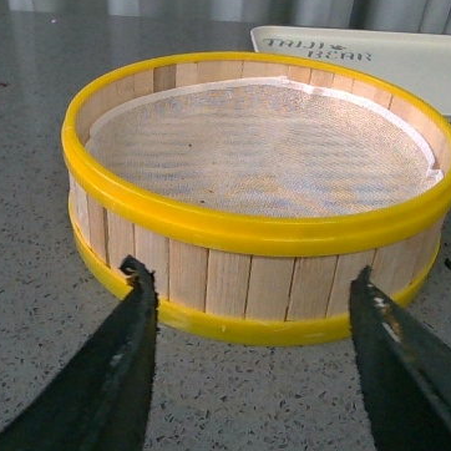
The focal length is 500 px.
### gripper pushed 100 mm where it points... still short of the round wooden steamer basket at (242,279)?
no

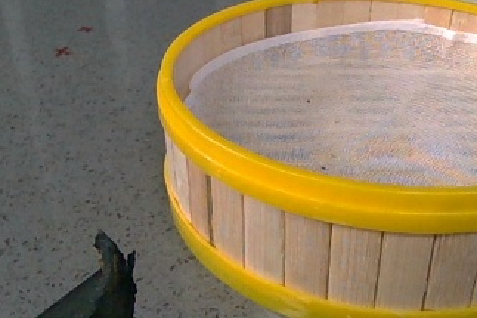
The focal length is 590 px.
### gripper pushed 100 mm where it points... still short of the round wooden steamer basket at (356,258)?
no

